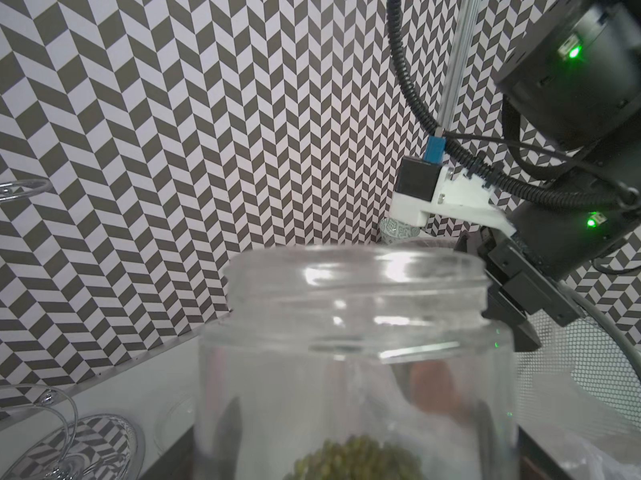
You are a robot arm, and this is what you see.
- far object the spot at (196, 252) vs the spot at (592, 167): The spot at (196, 252)
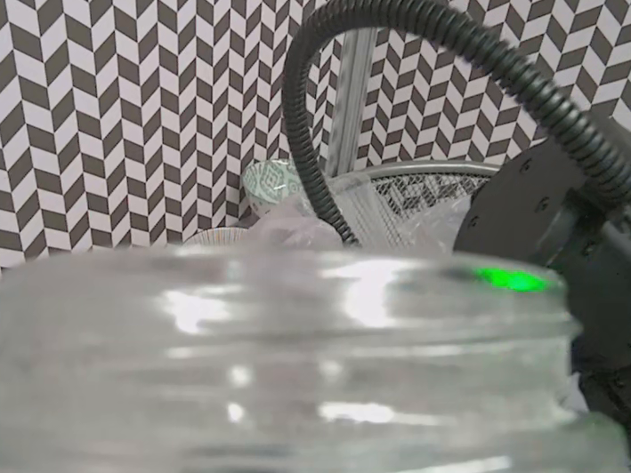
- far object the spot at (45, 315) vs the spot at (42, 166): The spot at (42, 166)
